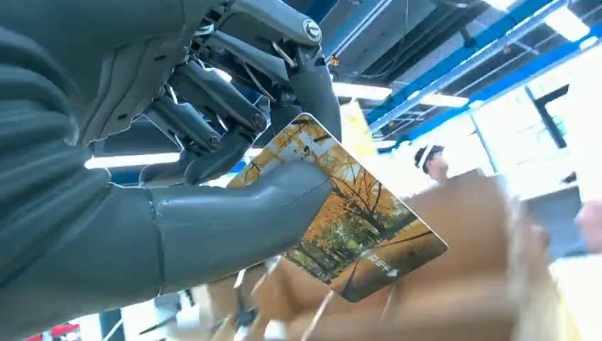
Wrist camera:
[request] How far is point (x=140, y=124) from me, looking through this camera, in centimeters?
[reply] 324.2
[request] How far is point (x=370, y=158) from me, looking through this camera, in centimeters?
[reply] 59.3
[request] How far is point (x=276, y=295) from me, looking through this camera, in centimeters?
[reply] 28.6
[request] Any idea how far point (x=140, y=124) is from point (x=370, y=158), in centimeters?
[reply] 331.0
